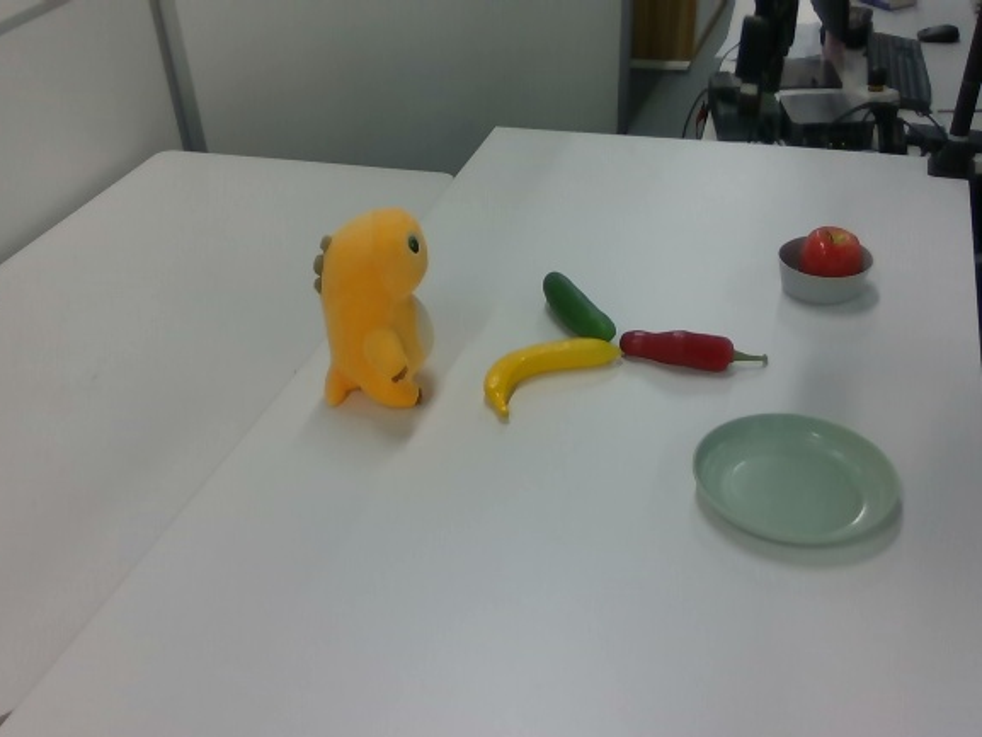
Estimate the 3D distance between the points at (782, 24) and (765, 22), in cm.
4.9
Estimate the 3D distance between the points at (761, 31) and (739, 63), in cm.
3.6
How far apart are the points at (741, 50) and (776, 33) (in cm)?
5.1
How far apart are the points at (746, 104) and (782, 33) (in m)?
0.076
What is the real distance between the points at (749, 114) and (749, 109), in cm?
1.0
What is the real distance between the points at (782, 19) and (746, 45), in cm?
5.9
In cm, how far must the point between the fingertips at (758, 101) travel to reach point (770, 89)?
4.3
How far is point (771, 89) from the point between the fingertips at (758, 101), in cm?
4.4
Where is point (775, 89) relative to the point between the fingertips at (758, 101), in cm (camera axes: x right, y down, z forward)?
2.7, -2.1, 2.7
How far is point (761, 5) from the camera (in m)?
1.042
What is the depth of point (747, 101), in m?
1.078
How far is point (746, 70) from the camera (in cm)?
104.9
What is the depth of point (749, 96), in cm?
107.5
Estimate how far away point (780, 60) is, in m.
1.138
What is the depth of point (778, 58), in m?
1.138
